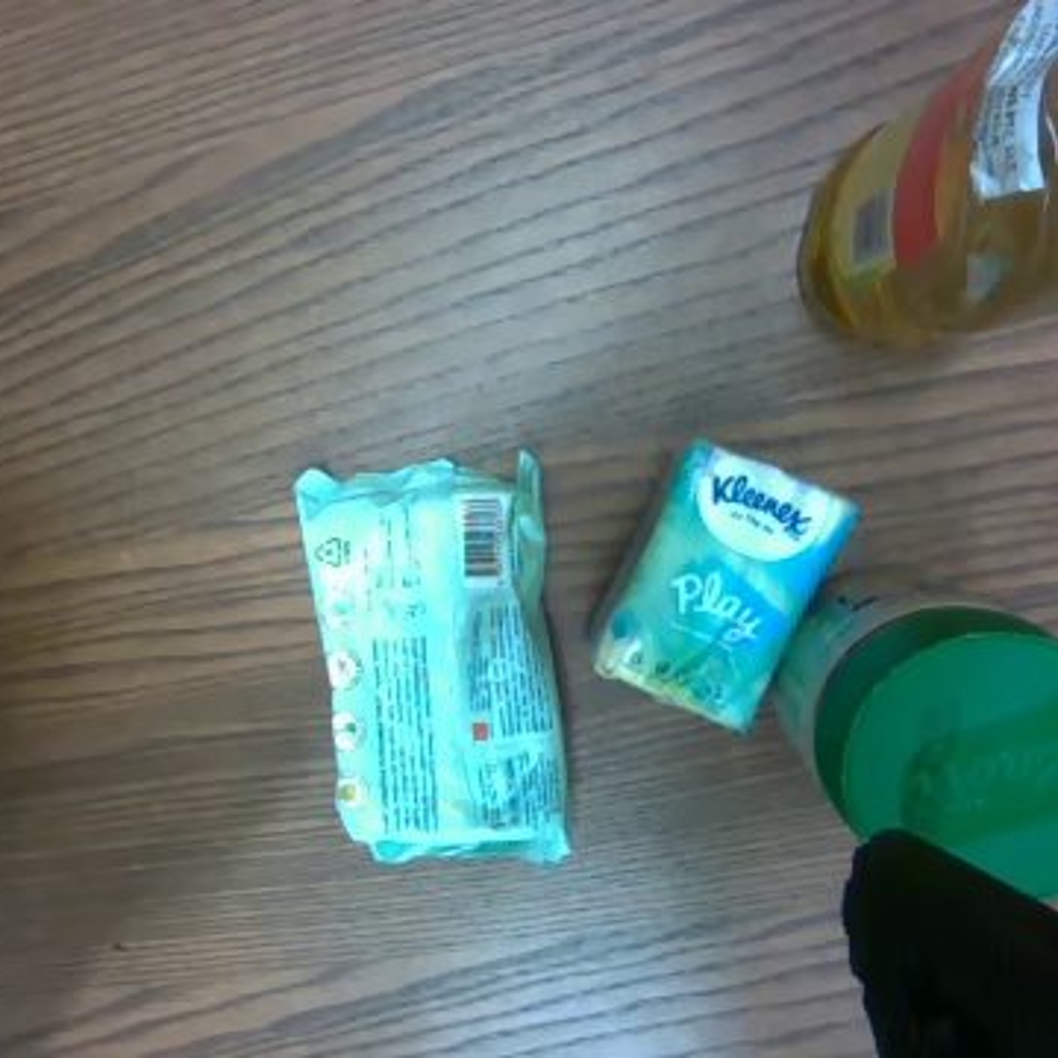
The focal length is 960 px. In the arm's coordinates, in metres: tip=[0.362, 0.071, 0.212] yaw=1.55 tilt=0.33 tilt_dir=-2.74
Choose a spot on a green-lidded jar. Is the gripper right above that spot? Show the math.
Green-lidded jar: at (968, 733)
Where the gripper would land: (488, 559)
Gap right in the image ~ 0.111 m
Gap up in the image ~ -0.027 m
Image right, in the arm's axes = (cos(yaw), sin(yaw)) = (cos(1.55), sin(1.55)) = (0.021, 1.000)
Image up, in the arm's axes = (-sin(yaw), cos(yaw)) = (-1.000, 0.021)
Move = gap right * image right + gap up * image up = 0.111 * (0.021, 1.000) + (-0.027) * (-1.000, 0.021) = (0.029, 0.110) m
New position = tip + move = (0.362, 0.071) + (0.029, 0.110) = (0.391, 0.181) m
Distance to move = sqrt(0.029**2 + 0.110**2) = 0.114 m
Lined up (within 0.02 m)? 0.114 >= 0.02, so no
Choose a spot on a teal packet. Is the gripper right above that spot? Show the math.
Teal packet: at (424, 533)
Where the gripper would land: (488, 559)
Gap right in the image ~ -0.020 m
Gap up in the image ~ 0.008 m
Image right, in the arm's axes = (cos(yaw), sin(yaw)) = (cos(1.55), sin(1.55)) = (0.021, 1.000)
Image up, in the arm's axes = (-sin(yaw), cos(yaw)) = (-1.000, 0.021)
Move = gap right * image right + gap up * image up = -0.020 * (0.021, 1.000) + 0.008 * (-1.000, 0.021) = (-0.008, -0.020) m
New position = tip + move = (0.362, 0.071) + (-0.008, -0.020) = (0.354, 0.051) m
Distance to move = sqrt((-0.008)**2 + (-0.020)**2) = 0.022 m
Lined up (within 0.02 m)? 0.022 >= 0.02, so no
